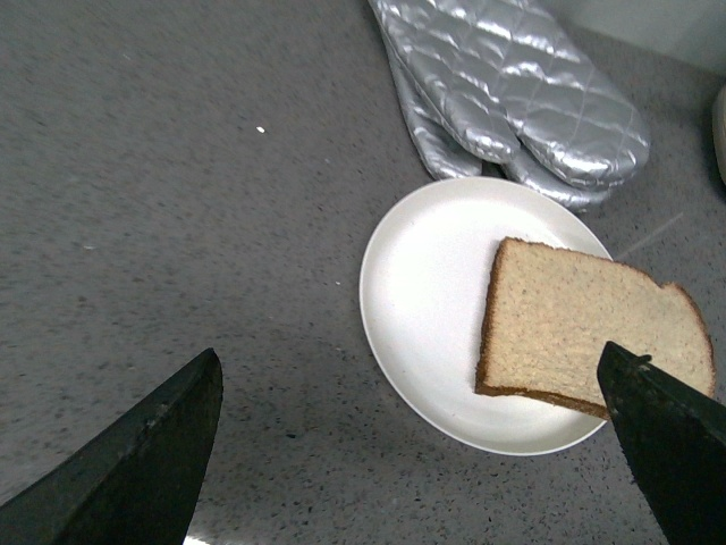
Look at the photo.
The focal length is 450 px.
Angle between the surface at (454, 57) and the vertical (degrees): 79
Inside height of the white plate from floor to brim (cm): 1.6
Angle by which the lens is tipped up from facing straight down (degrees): 28
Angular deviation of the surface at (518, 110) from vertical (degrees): 80
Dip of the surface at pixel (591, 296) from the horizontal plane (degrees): 9
